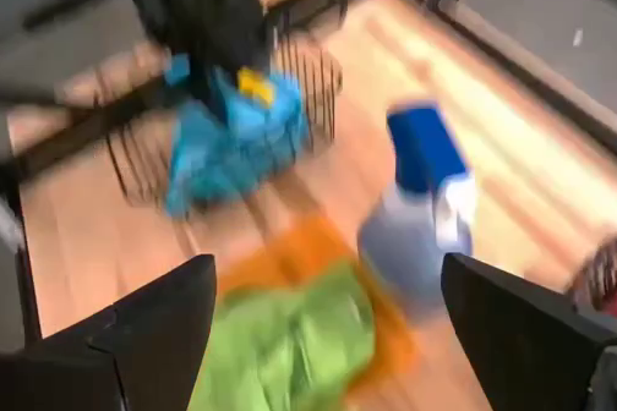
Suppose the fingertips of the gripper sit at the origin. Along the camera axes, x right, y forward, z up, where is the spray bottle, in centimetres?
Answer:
(8.4, 20.9, -0.1)
